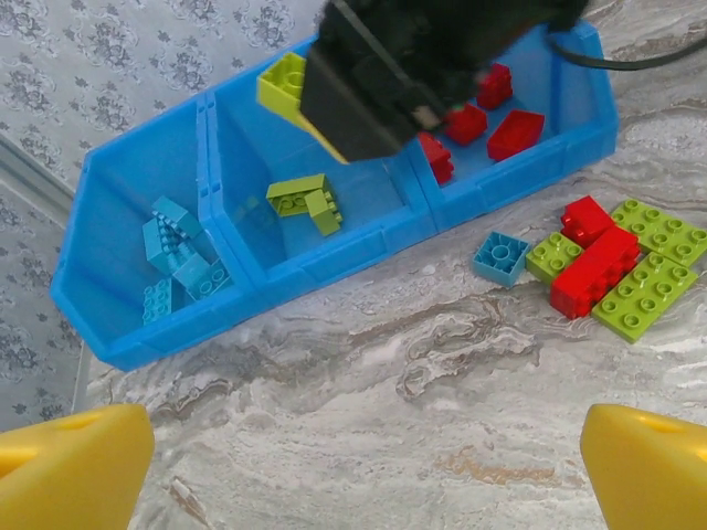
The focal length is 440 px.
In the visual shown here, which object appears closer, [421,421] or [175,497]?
[421,421]

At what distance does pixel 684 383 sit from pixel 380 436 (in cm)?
19.4

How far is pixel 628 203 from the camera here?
0.328m

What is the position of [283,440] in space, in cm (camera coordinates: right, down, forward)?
(-5.7, 13.3, 32.9)

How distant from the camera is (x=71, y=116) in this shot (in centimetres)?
54.3

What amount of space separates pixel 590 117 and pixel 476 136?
0.120 metres

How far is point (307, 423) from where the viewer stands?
1.080 feet

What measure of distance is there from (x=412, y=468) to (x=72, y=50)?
56.9 cm

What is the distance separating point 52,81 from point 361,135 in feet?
1.653

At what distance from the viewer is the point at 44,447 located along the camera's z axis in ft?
0.229

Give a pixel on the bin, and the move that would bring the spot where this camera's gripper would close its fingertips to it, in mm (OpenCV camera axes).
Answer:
[277,285], offset (-68, -19, 263)

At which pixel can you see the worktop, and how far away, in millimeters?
(387, 443), 301 millimeters

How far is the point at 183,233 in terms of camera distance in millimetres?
490

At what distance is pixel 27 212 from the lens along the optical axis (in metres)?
0.555

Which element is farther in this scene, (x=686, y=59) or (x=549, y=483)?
(x=686, y=59)

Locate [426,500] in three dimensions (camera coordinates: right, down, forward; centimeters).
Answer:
(4.3, 14.9, 27.3)

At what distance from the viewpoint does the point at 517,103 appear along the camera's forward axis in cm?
43.8

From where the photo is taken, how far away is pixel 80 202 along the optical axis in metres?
0.415

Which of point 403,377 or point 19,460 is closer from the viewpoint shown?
point 19,460
